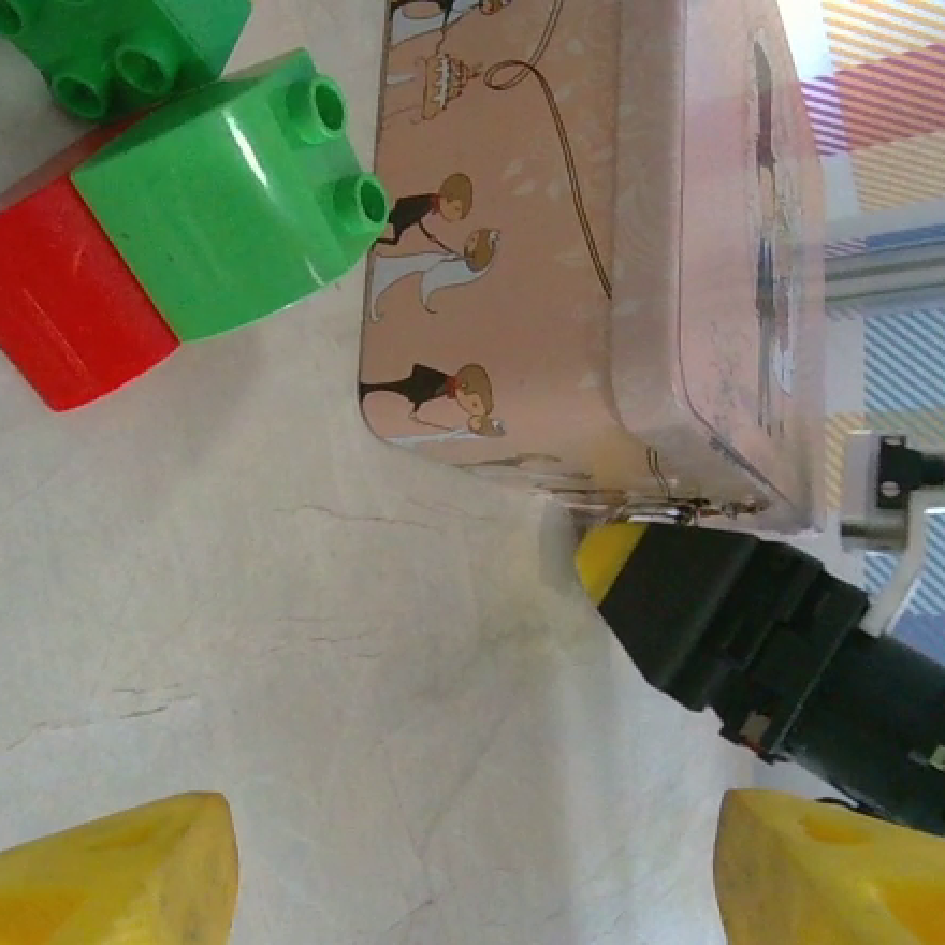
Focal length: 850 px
To centre the green block near column 233, row 198 in the shot, which way should the camera pan, left or right?
(A) left (B) right
A
Starting at the green block near column 233, row 198 and applying the offset to the red block near column 33, row 263 twice, on which side of the red block near column 33, row 263 do you land, right or left?
(A) left (B) right
A
From the camera's view, which side of the gripper, right or left, is opposite the side the red block near column 33, row 263 is on?
(A) left (B) right
B
